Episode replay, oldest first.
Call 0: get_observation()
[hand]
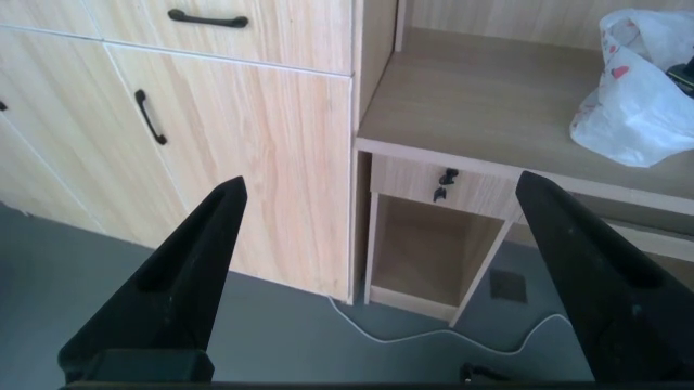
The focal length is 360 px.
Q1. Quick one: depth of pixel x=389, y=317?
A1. 43.6 inches.

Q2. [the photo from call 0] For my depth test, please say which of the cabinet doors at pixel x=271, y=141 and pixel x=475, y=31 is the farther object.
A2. Pixel x=475, y=31.

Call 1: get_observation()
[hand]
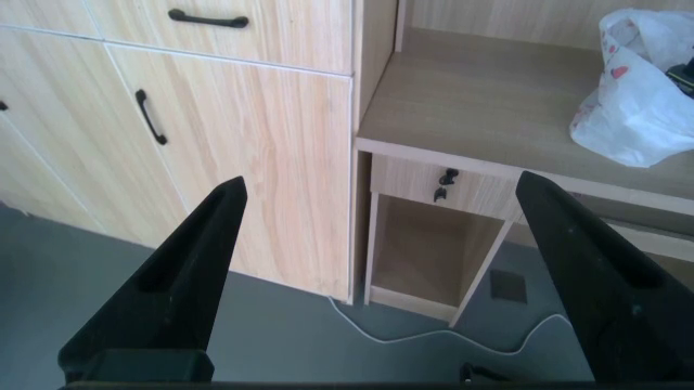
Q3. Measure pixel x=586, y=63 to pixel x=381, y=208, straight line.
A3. 21.9 inches.

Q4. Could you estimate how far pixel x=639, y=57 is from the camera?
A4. 20.7 inches.

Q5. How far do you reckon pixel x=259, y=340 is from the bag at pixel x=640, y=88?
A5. 41.4 inches.

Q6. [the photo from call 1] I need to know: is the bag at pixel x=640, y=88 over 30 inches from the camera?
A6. No.

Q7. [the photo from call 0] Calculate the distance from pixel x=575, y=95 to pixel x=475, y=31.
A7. 11.3 inches.

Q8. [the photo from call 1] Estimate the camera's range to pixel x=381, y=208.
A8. 32.7 inches.

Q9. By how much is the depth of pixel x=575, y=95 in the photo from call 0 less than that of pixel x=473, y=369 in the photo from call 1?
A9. 12.2 inches.

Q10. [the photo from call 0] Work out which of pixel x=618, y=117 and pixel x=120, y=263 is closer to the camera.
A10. Pixel x=618, y=117.

